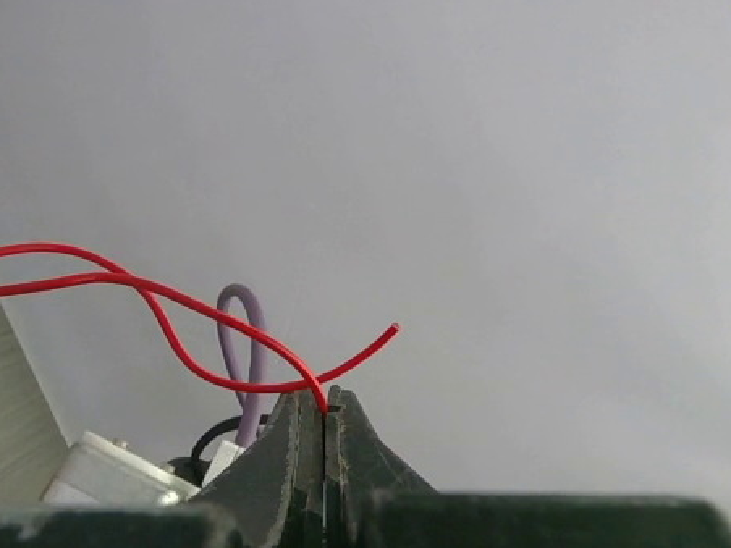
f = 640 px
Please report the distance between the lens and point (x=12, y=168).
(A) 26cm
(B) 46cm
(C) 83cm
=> (C) 83cm
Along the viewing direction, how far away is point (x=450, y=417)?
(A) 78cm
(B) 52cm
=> (A) 78cm
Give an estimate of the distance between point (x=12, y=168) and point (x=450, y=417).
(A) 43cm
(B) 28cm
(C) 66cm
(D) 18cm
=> (C) 66cm
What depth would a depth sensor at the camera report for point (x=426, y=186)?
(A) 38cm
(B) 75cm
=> (B) 75cm
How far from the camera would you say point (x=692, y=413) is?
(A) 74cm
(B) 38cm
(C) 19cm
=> (A) 74cm
